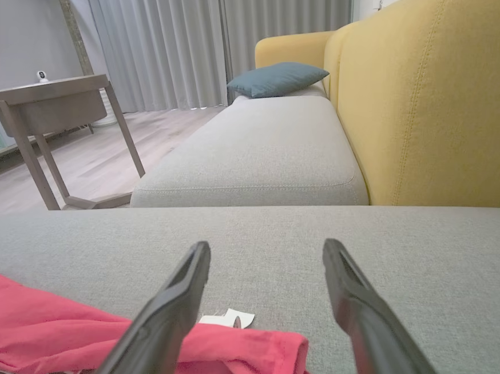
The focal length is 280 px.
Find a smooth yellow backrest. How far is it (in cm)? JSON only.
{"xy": [474, 77], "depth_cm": 39.8}
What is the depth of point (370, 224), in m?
0.372
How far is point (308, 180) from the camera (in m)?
0.607
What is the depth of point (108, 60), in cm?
356.8
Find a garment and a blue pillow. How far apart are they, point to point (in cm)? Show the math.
Garment: at (3, 345), depth ≈ 22.7 cm
Blue pillow: at (281, 79), depth ≈ 156.9 cm
Gap in the image plane ≈ 98.3 cm
Depth gap = 156.9 - 22.7 = 134.2 cm
Straight-line distance = √(gap in the image plane² + depth gap²) = √(98.3² + 134.2²) = 166.4 cm
